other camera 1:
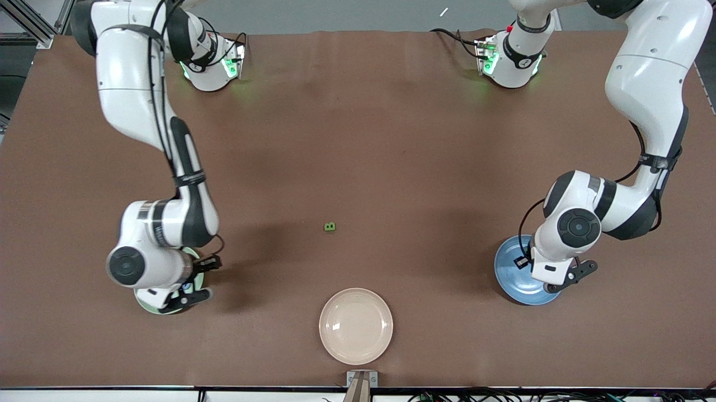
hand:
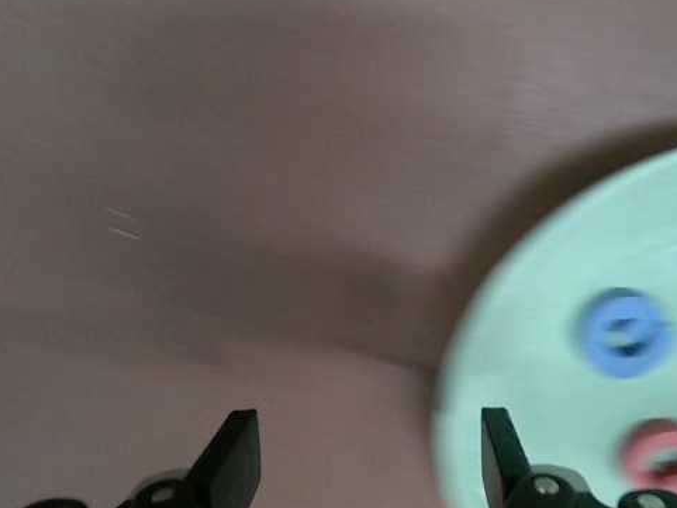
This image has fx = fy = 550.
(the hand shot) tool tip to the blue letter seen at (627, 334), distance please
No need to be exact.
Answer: Estimated at 10 cm.
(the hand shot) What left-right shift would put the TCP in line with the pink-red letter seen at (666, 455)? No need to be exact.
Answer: Roughly 11 cm to the right.
